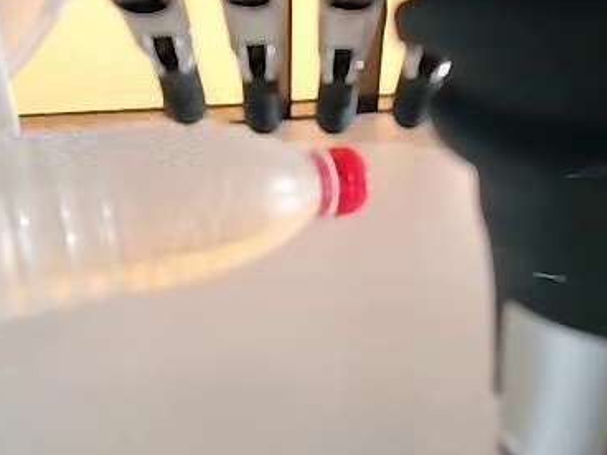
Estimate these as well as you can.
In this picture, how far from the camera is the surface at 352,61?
17.2 cm, roughly.
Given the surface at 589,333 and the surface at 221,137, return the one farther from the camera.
Looks like the surface at 221,137.
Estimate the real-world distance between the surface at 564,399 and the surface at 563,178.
About 3.7 cm.
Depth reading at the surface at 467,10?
Close to 6.2 cm.
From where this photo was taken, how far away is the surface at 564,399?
7.7 cm from the camera.
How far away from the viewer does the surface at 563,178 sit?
It's about 6.3 cm away.
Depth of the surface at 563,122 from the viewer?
About 6.2 cm from the camera.
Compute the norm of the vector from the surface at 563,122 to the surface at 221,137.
Roughly 10.8 cm in a straight line.
